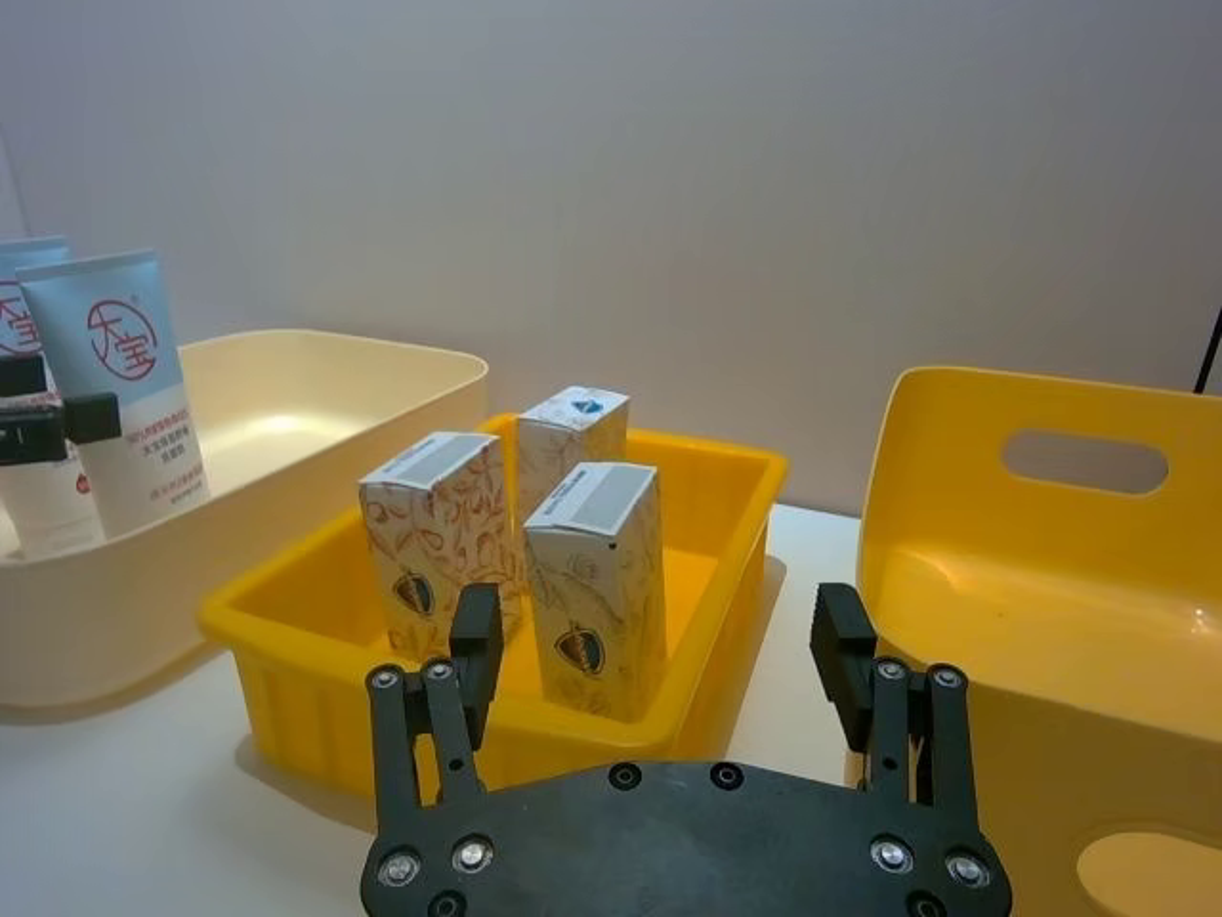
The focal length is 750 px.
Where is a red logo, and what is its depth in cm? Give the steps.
Position in the image: (125, 339)
Opposite edges: (123, 302), (123, 377)
Apparent size = 377 − 302 = 75 px
True size ≈ 3.5 cm
Depth = focal length × true size / apparent size = 750 × 3.5 / 75 = 35.0 cm
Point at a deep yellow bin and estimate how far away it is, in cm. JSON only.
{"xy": [287, 650], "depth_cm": 24.9}
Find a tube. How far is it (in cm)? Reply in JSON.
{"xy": [100, 310], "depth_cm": 33.8}
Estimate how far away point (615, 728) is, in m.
0.218
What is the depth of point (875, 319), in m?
0.459
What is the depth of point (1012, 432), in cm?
41.2
